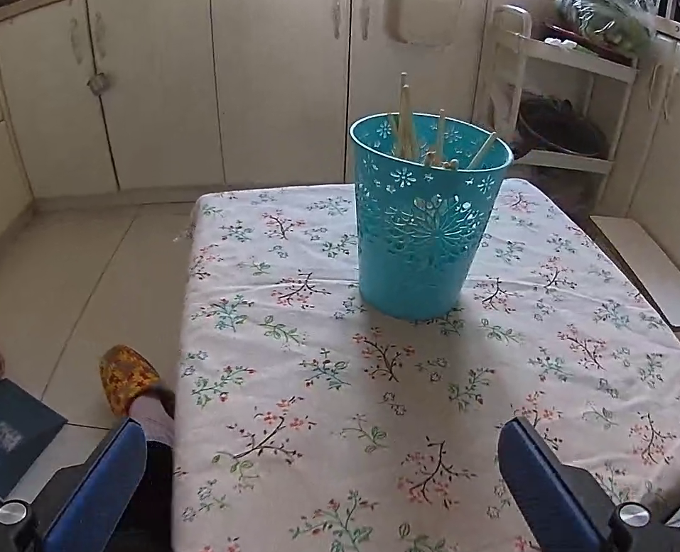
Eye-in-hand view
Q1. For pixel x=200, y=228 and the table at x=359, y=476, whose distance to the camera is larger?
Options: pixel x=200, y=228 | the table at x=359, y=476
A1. pixel x=200, y=228

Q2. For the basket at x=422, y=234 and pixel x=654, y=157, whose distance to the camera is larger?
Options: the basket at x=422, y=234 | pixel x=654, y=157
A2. pixel x=654, y=157

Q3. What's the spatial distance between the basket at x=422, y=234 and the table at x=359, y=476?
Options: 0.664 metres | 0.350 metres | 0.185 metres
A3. 0.185 metres

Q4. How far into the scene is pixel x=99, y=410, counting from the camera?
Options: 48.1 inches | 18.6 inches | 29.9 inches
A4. 29.9 inches

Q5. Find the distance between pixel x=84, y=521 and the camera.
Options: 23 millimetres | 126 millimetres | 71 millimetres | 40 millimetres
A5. 71 millimetres

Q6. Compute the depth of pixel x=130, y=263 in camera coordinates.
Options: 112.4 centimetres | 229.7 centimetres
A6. 112.4 centimetres

